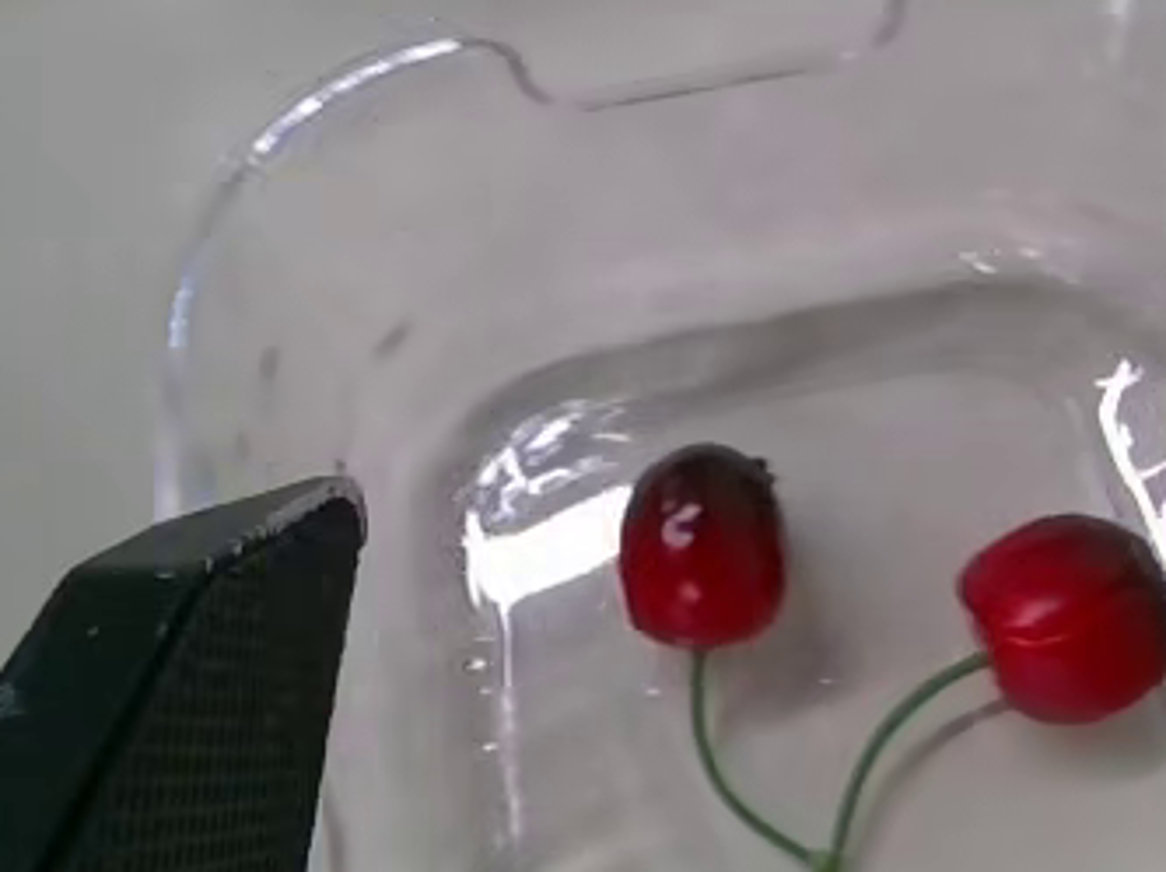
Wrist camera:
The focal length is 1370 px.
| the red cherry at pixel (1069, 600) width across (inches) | 1.1 |
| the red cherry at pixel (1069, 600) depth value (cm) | 19.3 |
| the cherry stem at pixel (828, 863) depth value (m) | 0.206 |
